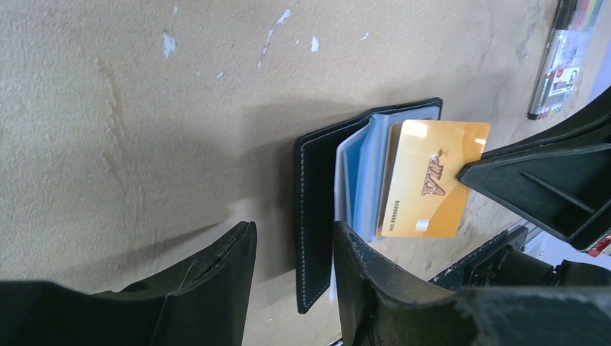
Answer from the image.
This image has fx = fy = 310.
[request] I'd like the distance from the camera to the spot at pixel 197,202.
[reply] 5.7 inches
[request] I'd like the distance from the camera to the spot at pixel 338,68.
[reply] 6.7 inches
[request] I'd like the distance from the camera to the spot at pixel 421,250.
[reply] 12.3 inches
[request] I'd like the distance from the camera to the spot at pixel 203,254.
[reply] 3.8 inches
[request] I'd like the distance from the camera to the spot at pixel 203,109.
[reply] 5.2 inches
